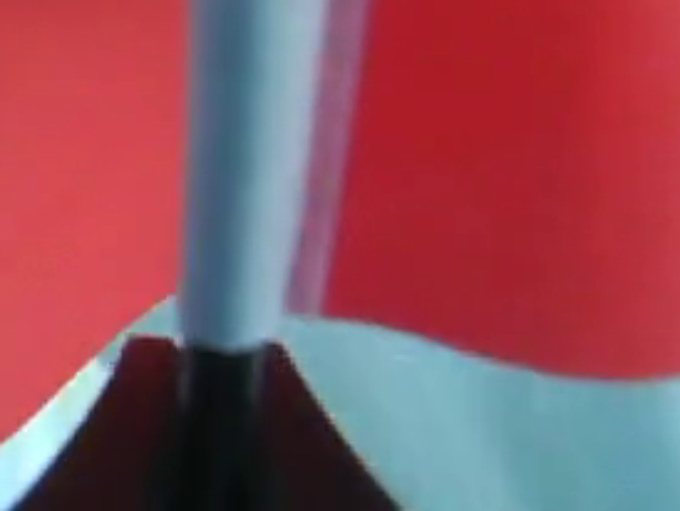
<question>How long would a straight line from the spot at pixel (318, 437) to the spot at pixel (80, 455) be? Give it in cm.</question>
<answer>1.9 centimeters</answer>
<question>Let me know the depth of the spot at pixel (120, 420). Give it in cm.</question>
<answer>9.7 centimeters</answer>
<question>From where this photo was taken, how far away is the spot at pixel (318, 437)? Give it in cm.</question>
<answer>9.8 centimeters</answer>
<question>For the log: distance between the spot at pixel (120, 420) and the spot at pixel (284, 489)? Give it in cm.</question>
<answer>1.6 centimeters</answer>
